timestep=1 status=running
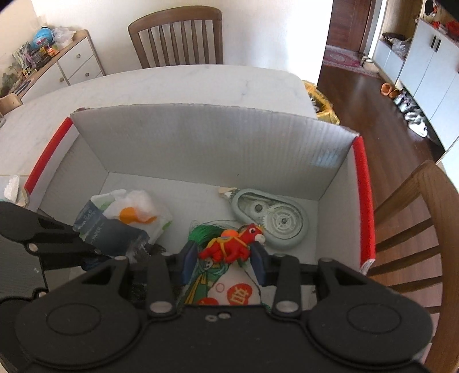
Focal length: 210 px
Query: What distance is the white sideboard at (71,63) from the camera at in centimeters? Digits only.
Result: 71.2
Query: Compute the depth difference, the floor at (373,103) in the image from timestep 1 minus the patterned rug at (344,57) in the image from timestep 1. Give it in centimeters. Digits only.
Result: -35.3
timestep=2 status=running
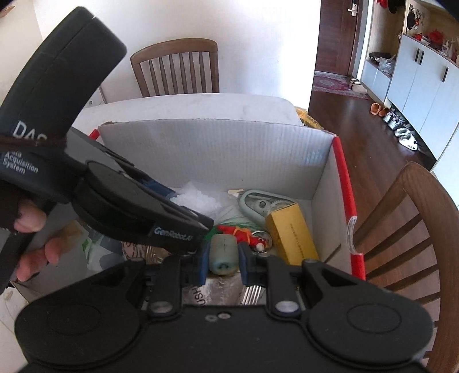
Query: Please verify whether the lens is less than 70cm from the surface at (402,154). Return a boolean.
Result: false
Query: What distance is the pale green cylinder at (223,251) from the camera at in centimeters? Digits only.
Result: 13.2
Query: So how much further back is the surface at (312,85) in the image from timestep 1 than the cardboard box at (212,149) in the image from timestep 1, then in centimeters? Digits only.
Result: 83.4
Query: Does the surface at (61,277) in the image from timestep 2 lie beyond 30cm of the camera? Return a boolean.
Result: false
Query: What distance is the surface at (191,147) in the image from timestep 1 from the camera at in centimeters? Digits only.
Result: 20.5
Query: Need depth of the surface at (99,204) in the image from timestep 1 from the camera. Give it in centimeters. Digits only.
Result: 16.9
